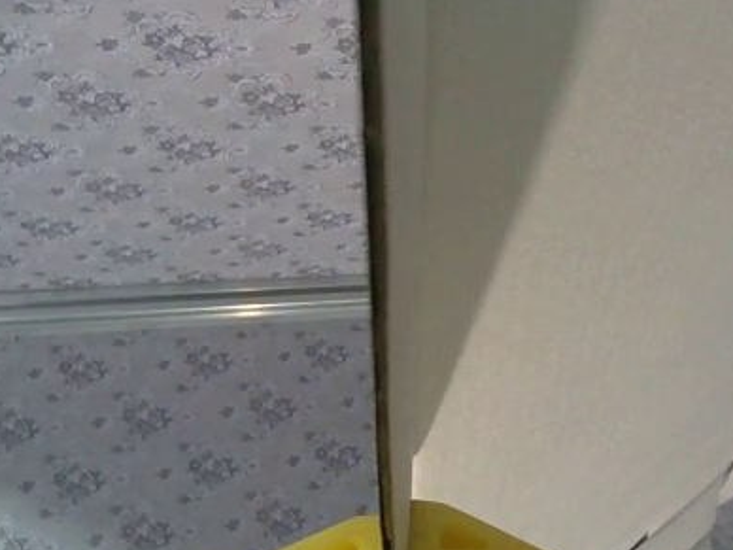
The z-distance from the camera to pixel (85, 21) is 47 centimeters.
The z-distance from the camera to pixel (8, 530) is 70 centimeters.
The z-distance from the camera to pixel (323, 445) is 79 centimeters.
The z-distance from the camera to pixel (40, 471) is 73 centimeters.
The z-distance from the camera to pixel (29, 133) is 56 centimeters.
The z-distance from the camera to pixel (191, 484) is 75 centimeters.
